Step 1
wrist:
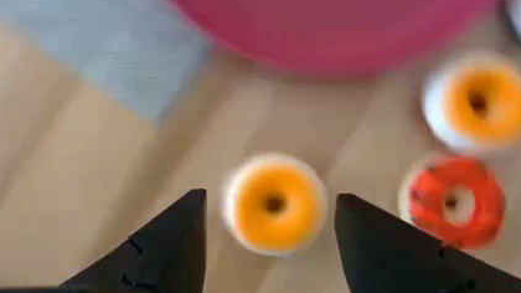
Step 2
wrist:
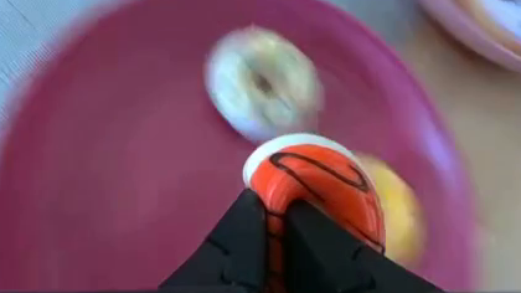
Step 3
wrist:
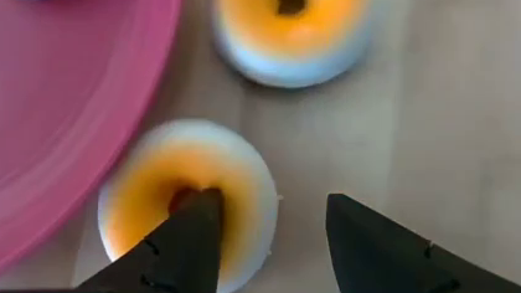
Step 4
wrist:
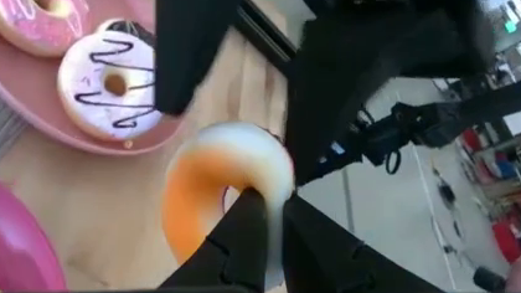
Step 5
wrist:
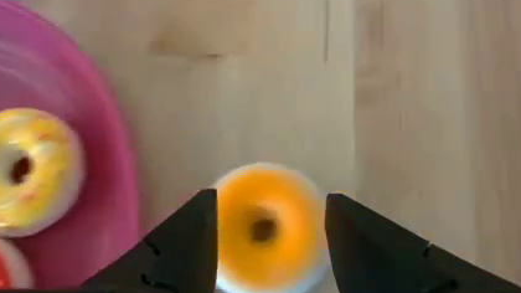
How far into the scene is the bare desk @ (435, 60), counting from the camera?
20.5 centimetres
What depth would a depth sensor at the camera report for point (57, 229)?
17.4 centimetres
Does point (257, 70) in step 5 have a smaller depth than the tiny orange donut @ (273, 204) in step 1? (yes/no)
yes
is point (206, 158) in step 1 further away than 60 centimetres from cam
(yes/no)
no
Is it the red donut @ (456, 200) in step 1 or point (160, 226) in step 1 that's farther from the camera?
the red donut @ (456, 200) in step 1
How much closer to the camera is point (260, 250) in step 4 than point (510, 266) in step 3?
7.2 centimetres
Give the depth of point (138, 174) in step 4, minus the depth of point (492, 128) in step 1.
13.3 centimetres
